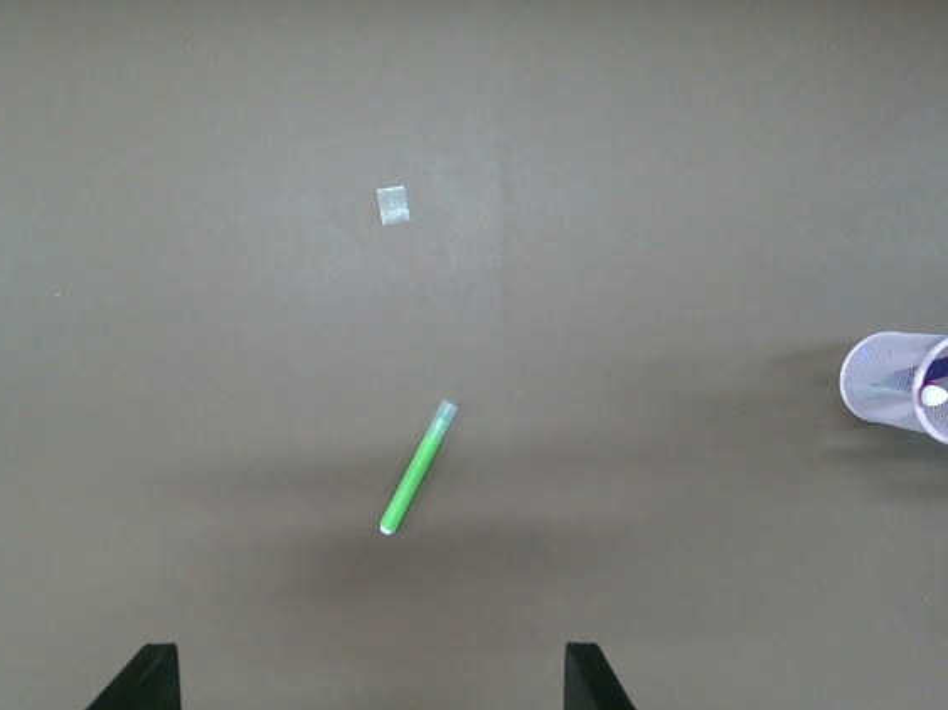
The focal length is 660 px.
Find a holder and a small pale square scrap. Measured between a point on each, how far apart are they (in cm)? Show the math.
Holder: at (898, 379), depth ≈ 50.6 cm
Small pale square scrap: at (394, 206), depth ≈ 55.4 cm
Offset across the image ≈ 42.3 cm
Depth offset = 55.4 - 50.6 = 4.8 cm
Distance = sqrt(offset across the image^2 + depth offset^2) = sqrt(42.3^2 + 4.8^2) = 42.6 cm
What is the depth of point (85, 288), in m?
0.565
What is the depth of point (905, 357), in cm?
50.4
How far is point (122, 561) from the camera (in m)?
0.602
